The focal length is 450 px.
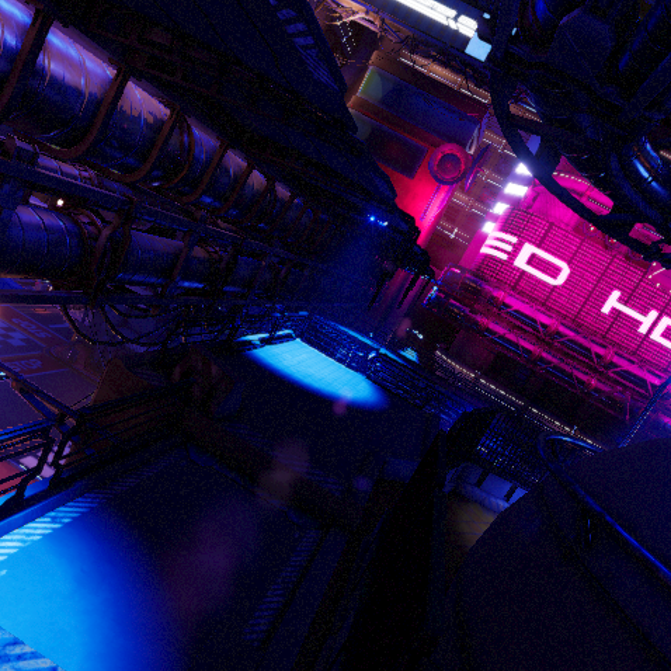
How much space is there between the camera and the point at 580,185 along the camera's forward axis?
36779 millimetres

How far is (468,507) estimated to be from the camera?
40.3 ft

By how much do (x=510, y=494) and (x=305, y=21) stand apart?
1297 cm

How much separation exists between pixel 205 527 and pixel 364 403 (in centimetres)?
840

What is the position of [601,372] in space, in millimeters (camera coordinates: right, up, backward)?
(23908, -3378, -38001)

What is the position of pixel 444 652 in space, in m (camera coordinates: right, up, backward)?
(1.24, -3.58, -4.79)

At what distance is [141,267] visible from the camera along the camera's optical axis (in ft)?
37.6

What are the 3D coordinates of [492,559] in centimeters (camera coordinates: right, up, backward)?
(184, -262, -495)

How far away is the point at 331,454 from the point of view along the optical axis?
33.2 feet

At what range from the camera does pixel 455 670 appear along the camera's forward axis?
4387 millimetres

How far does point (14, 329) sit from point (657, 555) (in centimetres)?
4426

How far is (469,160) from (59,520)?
4724 cm

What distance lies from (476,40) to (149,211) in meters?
46.4

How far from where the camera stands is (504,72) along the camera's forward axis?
7.34 metres

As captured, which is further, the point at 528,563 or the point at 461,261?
the point at 461,261

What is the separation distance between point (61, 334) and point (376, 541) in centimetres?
4148

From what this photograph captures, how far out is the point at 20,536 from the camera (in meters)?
5.60

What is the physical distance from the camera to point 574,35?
225 inches

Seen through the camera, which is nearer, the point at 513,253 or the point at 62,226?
the point at 62,226

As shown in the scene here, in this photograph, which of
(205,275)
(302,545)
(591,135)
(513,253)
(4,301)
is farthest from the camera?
(513,253)

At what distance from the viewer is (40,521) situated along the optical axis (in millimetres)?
5926

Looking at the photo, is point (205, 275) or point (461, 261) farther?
point (461, 261)

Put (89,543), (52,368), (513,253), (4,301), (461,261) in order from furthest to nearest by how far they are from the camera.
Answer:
(461,261)
(513,253)
(52,368)
(4,301)
(89,543)
